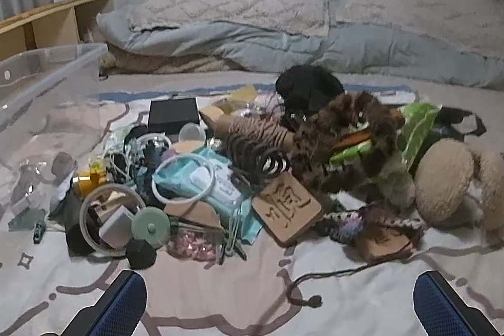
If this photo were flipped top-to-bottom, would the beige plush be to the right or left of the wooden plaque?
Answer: Right
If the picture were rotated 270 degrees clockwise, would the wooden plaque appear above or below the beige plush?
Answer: Below
